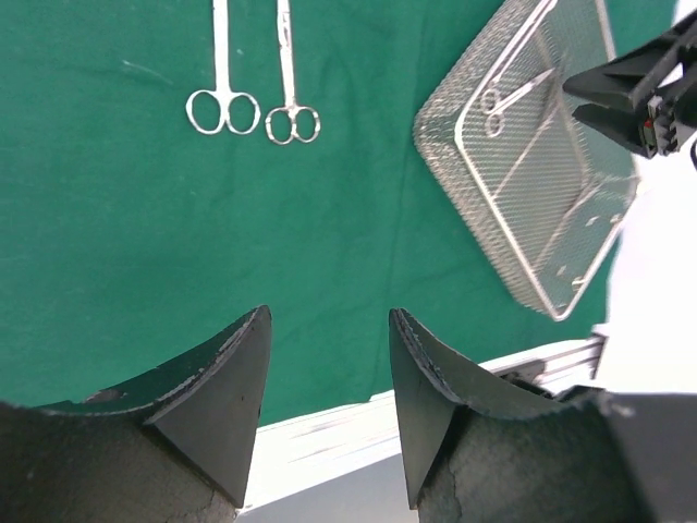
Prompt: how far is the scissors seen at x=223, y=95 in front of gripper along the direction its pointing
Report lengths in cm.
Response: approx. 21.7 cm

Prompt: Please check if the fingers are aligned to the scissors seen at x=223, y=95 within 5 cm. True or false?
Response: false

